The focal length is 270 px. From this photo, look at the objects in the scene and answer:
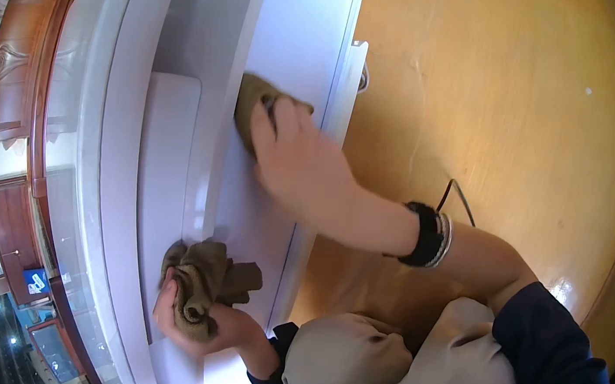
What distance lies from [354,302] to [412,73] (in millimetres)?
509

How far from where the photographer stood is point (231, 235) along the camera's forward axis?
279 mm

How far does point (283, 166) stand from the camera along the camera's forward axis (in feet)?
0.72

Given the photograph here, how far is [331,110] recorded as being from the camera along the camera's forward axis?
0.36 metres

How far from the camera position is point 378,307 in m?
0.55

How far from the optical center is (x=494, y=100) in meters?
0.41

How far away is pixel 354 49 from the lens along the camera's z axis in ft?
1.12

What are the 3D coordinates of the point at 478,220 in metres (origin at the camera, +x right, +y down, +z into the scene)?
(0.314, 0.044, 0.417)

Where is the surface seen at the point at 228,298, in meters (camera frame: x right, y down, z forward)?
(-0.075, 0.101, 0.233)

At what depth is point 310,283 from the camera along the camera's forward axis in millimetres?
645

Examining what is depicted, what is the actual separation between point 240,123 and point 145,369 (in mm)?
291

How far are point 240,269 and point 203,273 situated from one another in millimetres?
45

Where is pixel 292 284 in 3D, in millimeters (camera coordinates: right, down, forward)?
(-25, 158, 443)

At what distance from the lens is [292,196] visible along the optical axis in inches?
8.83

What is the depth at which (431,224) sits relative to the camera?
0.788 ft

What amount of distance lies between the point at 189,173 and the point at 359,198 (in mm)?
154
